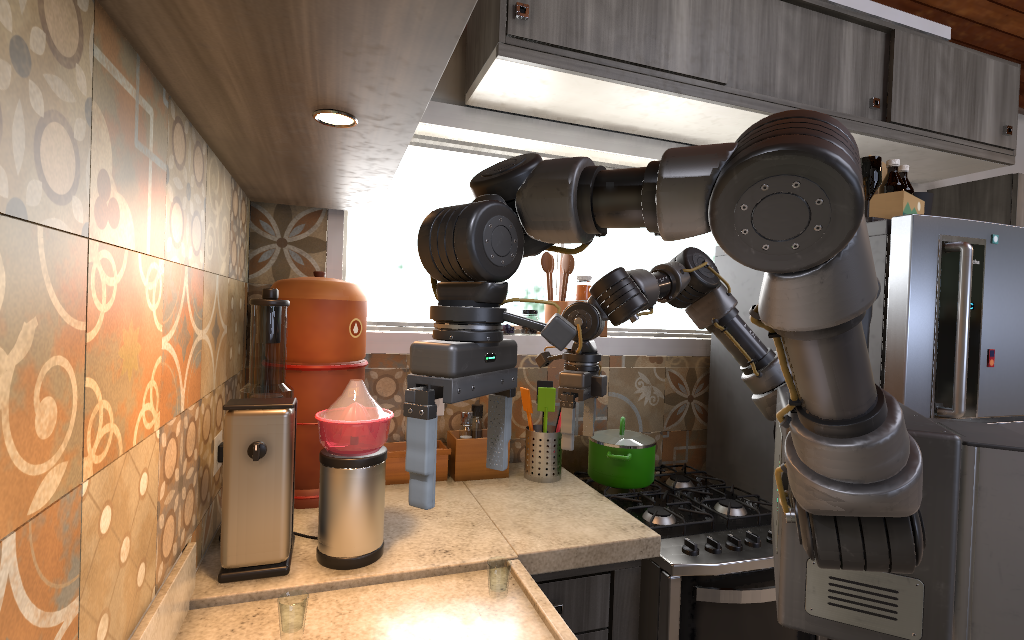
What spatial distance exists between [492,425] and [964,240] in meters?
1.462

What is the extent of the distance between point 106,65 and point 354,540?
0.830 meters

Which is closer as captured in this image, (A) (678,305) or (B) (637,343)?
(A) (678,305)

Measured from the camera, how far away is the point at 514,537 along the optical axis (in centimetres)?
115.3

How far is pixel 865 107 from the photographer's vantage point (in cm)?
177.8

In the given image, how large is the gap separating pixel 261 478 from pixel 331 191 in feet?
2.302

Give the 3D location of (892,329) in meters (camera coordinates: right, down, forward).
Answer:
(0.979, 0.024, 1.320)

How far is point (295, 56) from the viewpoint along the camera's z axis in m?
0.592

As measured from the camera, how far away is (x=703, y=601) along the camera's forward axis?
1.212m

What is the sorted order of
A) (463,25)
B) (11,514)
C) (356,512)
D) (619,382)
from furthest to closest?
(619,382), (356,512), (463,25), (11,514)

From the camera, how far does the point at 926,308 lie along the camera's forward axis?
1.295 meters

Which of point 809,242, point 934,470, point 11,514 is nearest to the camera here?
point 809,242

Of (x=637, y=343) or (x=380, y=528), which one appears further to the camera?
(x=637, y=343)

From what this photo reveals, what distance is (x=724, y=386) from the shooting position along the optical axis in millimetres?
1875

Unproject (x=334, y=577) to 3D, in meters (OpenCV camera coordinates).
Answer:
(-0.330, 0.479, 0.954)

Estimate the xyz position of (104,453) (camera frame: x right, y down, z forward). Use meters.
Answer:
(-0.438, 0.143, 0.551)

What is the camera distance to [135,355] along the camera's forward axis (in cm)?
63.0

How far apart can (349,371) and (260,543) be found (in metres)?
0.466

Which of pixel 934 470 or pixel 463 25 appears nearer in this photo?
pixel 463 25

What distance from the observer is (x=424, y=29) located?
525 millimetres

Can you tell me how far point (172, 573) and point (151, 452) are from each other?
0.235 meters

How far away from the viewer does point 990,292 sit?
4.441 feet

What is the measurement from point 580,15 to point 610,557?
53.88 inches
